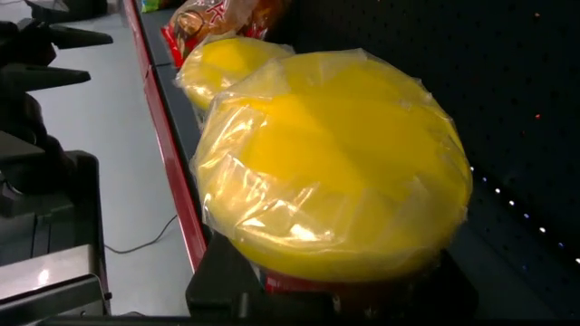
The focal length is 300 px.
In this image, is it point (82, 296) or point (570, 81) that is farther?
point (82, 296)

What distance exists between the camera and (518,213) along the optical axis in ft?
0.986

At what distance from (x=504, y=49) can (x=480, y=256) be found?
21.5 cm

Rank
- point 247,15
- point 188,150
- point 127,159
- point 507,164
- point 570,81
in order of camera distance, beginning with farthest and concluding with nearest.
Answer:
point 127,159 → point 247,15 → point 188,150 → point 507,164 → point 570,81

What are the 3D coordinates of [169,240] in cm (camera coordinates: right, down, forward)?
(-47.7, 30.7, 121.0)

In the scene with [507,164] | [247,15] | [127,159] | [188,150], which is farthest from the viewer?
[127,159]

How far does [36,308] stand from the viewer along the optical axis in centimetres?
38.2

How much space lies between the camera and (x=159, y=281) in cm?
111.5

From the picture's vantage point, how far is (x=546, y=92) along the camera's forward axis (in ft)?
0.835

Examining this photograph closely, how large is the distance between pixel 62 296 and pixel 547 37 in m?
0.605

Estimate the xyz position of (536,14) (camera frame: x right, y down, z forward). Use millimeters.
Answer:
(210, -128, 246)

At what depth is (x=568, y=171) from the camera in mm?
256

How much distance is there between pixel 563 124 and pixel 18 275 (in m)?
0.636

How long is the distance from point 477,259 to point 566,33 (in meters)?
0.227

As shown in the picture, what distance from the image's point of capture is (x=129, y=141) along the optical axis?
1536 mm

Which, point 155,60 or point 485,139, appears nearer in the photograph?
point 485,139

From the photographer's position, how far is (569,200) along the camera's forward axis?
262mm

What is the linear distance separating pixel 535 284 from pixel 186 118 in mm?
465

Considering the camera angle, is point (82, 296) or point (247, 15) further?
point (247, 15)

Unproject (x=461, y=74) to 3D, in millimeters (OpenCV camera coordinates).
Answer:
(191, -99, 319)

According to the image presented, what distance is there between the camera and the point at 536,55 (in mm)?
253

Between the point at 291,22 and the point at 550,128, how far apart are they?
479 millimetres

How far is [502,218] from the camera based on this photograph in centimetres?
31.5
